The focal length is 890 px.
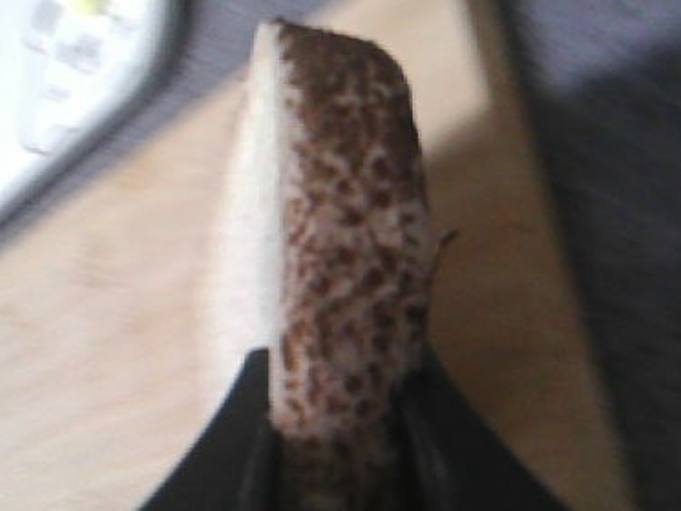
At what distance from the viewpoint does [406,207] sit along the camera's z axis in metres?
0.09

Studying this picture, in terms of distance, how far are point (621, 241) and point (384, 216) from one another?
0.367ft

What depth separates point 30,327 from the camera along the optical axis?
34.4 centimetres

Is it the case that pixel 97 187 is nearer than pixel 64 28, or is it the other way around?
pixel 97 187

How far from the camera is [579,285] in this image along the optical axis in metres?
0.19

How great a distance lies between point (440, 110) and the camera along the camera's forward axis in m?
0.21

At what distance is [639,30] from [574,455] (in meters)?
0.09

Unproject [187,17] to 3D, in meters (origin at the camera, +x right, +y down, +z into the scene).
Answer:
(-0.060, -0.093, 0.344)

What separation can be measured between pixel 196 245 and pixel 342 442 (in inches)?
7.65

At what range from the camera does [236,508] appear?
79 millimetres

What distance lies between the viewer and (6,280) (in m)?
0.37

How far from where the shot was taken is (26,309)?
0.35 meters

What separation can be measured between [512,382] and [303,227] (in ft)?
0.33

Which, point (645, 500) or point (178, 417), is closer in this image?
point (645, 500)

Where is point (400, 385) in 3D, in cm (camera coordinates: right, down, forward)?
(0.6, 1.4, 9.8)

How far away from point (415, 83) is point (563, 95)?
0.04m

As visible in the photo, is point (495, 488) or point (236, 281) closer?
point (495, 488)

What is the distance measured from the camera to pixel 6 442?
0.34 meters

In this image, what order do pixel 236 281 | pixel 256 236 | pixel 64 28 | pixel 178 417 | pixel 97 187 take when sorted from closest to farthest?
pixel 256 236 → pixel 236 281 → pixel 178 417 → pixel 97 187 → pixel 64 28

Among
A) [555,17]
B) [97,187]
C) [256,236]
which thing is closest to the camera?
[256,236]

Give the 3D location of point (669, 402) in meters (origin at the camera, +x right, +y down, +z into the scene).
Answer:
(0.062, 0.028, 0.174)

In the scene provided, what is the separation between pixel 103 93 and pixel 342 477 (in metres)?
0.30

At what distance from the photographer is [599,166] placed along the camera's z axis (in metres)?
0.20
